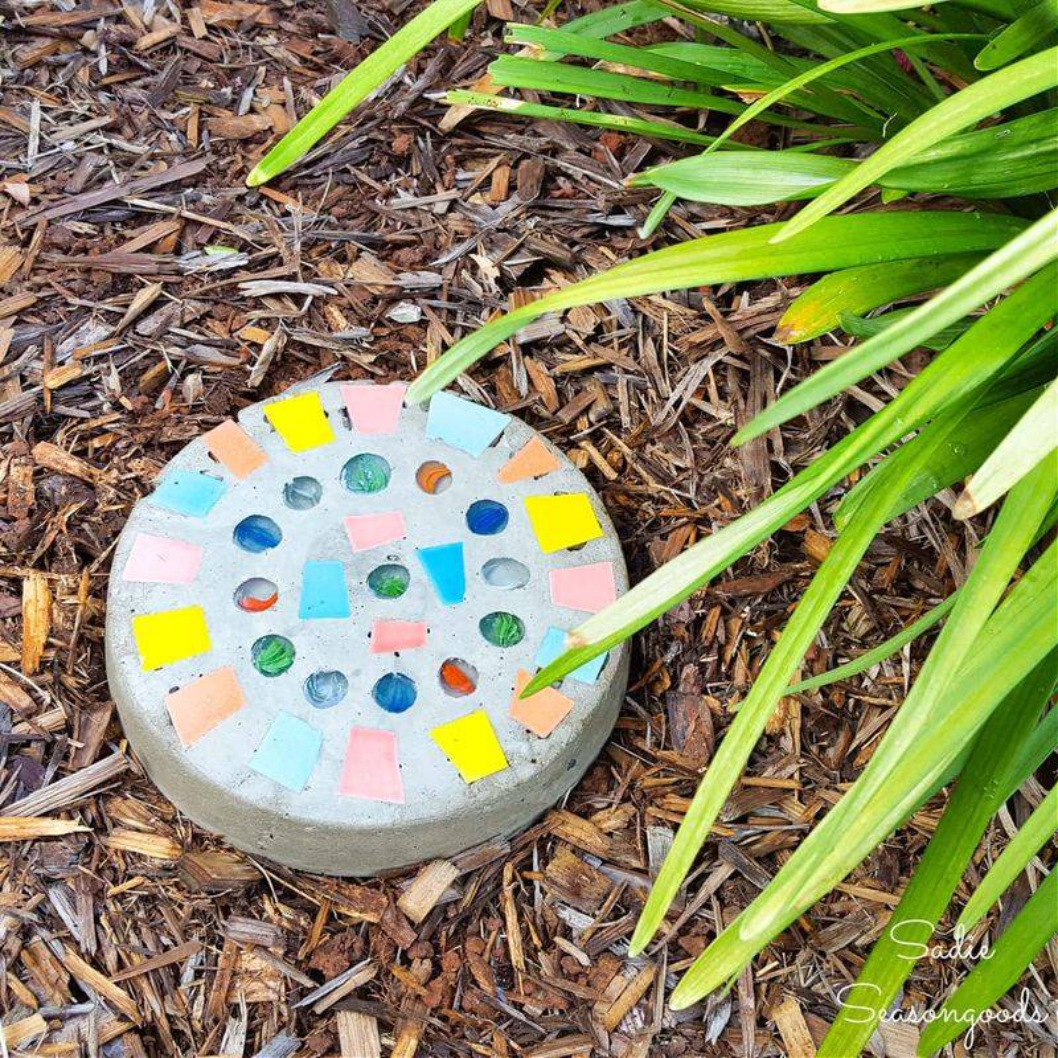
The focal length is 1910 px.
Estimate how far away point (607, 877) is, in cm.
71.5
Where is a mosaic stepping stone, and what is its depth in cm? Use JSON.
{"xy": [364, 628], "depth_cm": 70.9}
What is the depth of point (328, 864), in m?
0.698
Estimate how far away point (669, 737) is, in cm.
73.8
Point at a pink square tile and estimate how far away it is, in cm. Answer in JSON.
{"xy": [162, 561], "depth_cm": 71.7}
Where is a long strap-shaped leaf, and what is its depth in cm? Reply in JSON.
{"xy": [741, 265], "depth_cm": 60.2}
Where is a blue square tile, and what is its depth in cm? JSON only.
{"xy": [463, 423], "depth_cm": 75.8}
